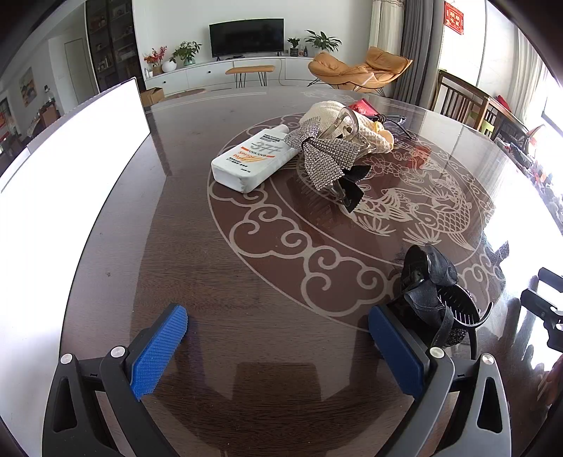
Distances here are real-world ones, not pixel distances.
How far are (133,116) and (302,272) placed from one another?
0.31 meters

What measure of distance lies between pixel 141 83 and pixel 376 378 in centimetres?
383.9

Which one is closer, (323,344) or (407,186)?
(323,344)

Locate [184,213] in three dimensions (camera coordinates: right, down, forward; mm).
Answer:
(-74, -23, 164)

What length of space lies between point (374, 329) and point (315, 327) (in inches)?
1.28

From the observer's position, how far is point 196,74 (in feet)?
7.35

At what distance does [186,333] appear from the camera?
4.28 inches

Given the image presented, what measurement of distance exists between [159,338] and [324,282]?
0.316 ft

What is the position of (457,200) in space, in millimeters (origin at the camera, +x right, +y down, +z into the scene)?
(208, -48, 180)

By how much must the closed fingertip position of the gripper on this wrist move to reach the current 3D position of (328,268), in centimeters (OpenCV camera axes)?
(3.3, -1.9, 0.3)

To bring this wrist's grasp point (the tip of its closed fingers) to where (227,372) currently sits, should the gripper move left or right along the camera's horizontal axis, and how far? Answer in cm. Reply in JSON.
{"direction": "left", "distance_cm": 2.5}

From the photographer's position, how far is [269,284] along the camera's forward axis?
12.8 centimetres

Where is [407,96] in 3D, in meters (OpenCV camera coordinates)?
(1.730, -1.925, 1.972)

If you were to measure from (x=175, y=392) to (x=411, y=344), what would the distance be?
0.387 feet

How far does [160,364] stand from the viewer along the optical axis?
74mm

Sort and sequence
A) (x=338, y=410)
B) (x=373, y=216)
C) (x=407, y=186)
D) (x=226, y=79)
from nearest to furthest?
(x=338, y=410) < (x=373, y=216) < (x=407, y=186) < (x=226, y=79)

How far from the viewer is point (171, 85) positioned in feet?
7.56

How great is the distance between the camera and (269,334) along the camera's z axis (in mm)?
110

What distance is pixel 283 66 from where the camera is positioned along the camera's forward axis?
222.5 cm

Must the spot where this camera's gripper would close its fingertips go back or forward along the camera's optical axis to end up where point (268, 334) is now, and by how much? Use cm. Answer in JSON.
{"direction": "back", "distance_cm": 2.1}

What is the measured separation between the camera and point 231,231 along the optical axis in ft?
0.50

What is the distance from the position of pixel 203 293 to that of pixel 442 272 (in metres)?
0.14

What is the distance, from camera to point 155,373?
0.07m

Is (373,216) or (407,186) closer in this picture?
(373,216)

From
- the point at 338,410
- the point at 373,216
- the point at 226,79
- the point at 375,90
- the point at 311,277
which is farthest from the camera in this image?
the point at 226,79

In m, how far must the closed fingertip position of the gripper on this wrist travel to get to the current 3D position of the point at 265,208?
0.07

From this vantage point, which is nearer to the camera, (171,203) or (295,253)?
(295,253)
